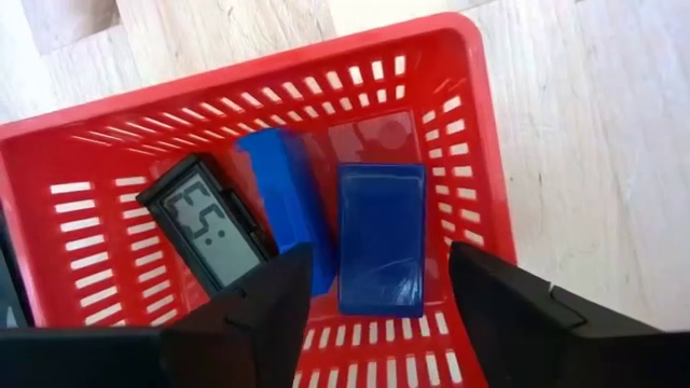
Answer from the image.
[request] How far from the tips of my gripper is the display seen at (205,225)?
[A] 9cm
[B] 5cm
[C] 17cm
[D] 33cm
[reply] [A] 9cm
